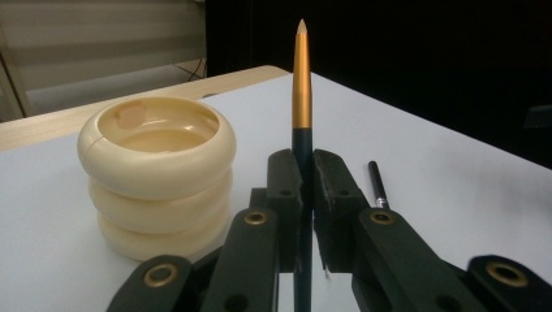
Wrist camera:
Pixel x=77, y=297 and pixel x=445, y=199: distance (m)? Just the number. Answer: 0.373
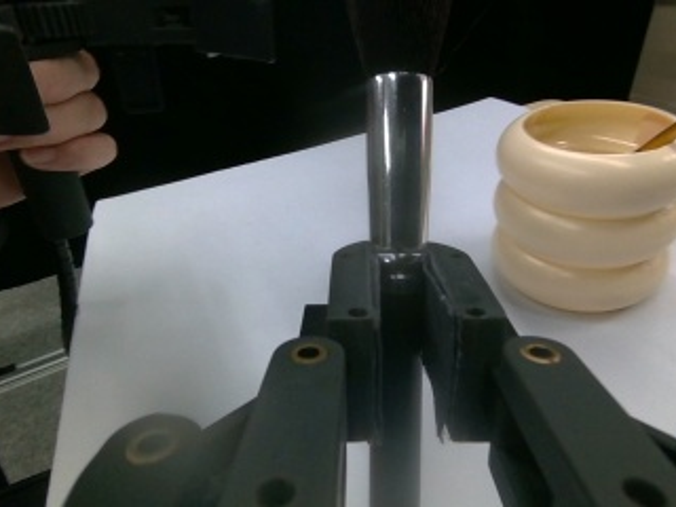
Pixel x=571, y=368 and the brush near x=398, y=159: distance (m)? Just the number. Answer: 0.043
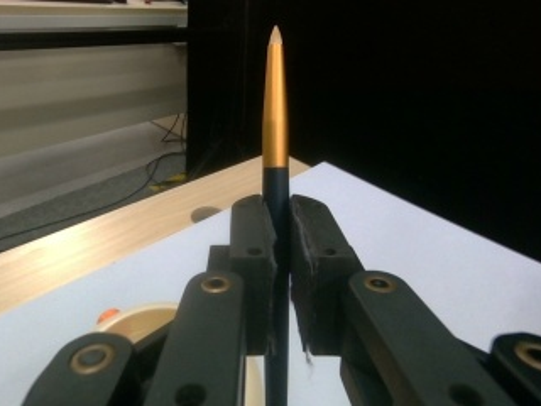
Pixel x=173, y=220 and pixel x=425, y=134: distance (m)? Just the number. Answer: 0.787
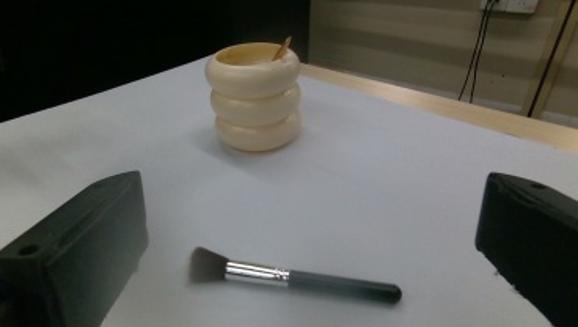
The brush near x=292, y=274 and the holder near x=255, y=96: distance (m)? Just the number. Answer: 0.180
